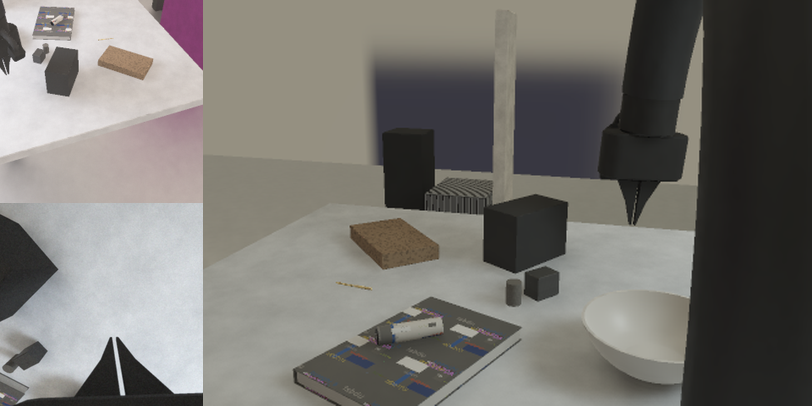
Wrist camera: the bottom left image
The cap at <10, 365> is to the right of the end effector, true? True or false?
false
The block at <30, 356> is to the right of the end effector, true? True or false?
false
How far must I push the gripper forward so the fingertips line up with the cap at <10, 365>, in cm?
4.5 cm ahead.
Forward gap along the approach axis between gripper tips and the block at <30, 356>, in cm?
4.0 cm in the pointing direction.
